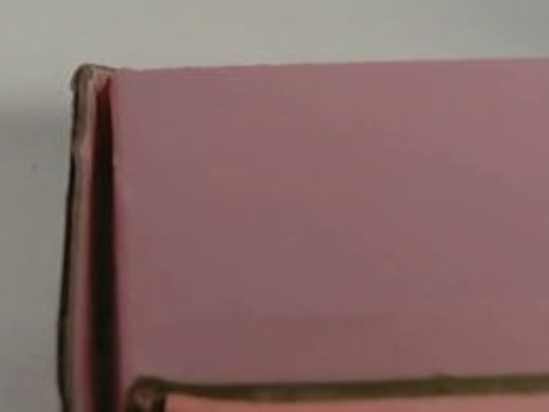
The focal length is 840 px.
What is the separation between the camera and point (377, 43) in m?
0.38

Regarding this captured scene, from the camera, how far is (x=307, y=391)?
9.5 centimetres

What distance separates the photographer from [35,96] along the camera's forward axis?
30.1 cm

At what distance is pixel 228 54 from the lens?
34.5 centimetres

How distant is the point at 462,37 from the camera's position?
1.297 feet
